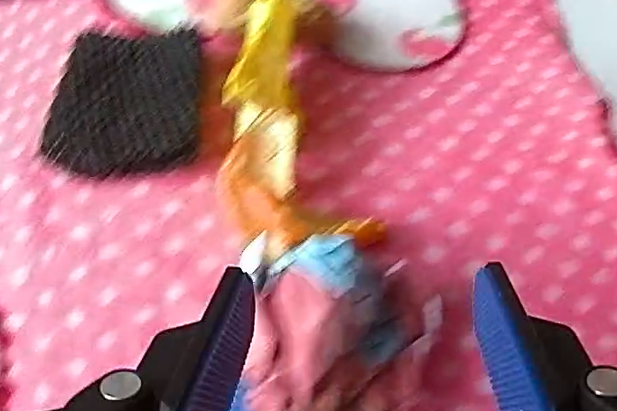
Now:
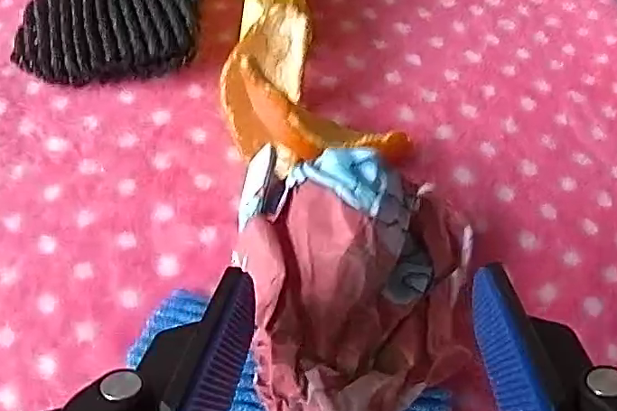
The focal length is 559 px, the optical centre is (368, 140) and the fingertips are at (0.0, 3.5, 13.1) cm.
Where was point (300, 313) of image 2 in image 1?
[285, 372]
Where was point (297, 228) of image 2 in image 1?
[284, 305]
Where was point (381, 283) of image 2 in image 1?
[355, 347]
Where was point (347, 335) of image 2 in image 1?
[326, 389]
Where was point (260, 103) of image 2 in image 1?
[255, 197]
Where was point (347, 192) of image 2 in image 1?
[327, 273]
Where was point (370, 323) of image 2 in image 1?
[346, 380]
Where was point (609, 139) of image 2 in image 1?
[574, 211]
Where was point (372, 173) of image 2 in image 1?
[350, 255]
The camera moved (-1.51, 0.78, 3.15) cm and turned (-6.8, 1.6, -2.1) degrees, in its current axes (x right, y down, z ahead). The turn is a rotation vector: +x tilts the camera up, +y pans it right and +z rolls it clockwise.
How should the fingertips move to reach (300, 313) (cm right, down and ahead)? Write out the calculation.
Same point in image 1: (285, 372)
Lens distortion: too large to triangulate
Estimated depth: about 13.2 cm
Right of the camera = (x - centre x) * depth / focal length = (300 - 368) * 13.2 / 559 = -1.6 cm
Down from the camera = (y - centre y) * depth / focal length = (313 - 140) * 13.2 / 559 = 4.1 cm
Offset = (right, down, depth) - fingertips = (-1.6, 4.1, 13.2) - (0.0, 3.5, 13.1) = (-1.6, 0.6, 0.1) cm
Would closing now pinch that exact spot? yes
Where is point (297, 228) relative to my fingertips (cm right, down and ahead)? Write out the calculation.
Same point in image 1: (284, 305)
Lens distortion: too large to triangulate
Estimated depth: about 14.2 cm
Right of the camera = (x - centre x) * depth / focal length = (297 - 368) * 14.2 / 559 = -1.8 cm
Down from the camera = (y - centre y) * depth / focal length = (228 - 140) * 14.2 / 559 = 2.2 cm
Offset = (right, down, depth) - fingertips = (-1.8, 2.2, 14.2) - (0.0, 3.5, 13.1) = (-1.8, -1.3, 1.1) cm
Would closing now pinch that exact spot? maybe
